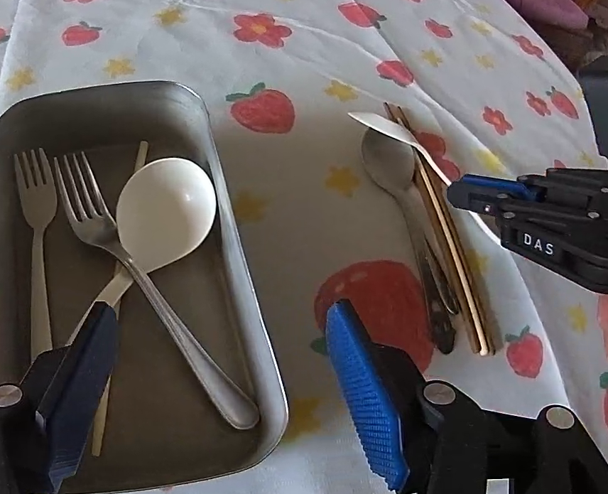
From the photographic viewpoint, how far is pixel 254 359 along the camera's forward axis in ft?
0.684

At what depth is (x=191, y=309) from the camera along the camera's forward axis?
22.9cm

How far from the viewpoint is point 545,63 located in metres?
0.487

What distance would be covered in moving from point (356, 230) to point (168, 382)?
148 mm

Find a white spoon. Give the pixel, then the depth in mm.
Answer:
[165, 207], 228 mm

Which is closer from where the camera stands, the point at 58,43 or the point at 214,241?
the point at 214,241

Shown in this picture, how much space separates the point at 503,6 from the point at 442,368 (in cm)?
56.7

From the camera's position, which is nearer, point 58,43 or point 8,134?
point 8,134

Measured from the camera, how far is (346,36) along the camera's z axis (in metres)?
0.387

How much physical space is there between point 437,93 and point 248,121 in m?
0.189

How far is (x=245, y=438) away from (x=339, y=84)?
0.915 ft

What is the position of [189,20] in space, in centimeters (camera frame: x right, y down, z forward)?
(-9.9, -20.5, 34.7)

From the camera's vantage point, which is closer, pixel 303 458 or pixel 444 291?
pixel 303 458

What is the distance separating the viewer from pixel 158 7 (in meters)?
0.348

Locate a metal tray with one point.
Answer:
[111, 121]

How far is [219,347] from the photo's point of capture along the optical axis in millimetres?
224

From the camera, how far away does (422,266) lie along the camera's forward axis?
28.0cm

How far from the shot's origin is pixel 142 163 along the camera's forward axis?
258 millimetres

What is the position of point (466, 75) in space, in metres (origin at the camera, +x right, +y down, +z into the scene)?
(0.176, -0.170, 0.409)
